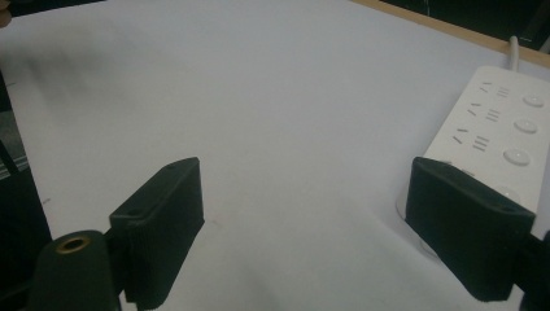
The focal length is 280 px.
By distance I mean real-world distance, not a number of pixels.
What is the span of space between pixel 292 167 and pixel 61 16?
1.502 feet

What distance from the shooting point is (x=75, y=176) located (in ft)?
0.694

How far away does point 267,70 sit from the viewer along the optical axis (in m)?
0.325

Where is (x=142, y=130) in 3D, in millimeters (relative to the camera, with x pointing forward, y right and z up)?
(251, -118, 22)

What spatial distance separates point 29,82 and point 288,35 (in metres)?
0.310

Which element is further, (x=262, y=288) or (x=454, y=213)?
(x=262, y=288)

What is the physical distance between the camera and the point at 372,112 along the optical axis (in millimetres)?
273

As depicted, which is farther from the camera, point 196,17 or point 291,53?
point 196,17

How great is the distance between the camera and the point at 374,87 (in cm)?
30.3

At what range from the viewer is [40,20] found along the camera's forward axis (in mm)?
416

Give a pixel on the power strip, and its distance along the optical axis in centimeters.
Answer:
[496,127], 20.7 centimeters

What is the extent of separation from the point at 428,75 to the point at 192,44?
0.963ft

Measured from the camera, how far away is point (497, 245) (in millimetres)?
65

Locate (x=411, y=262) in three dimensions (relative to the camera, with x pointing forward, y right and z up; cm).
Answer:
(17.1, 8.4, -6.5)

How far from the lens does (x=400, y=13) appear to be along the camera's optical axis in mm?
456

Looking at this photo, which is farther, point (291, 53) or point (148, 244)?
point (291, 53)

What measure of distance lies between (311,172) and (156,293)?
164 mm

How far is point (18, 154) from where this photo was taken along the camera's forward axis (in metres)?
0.262
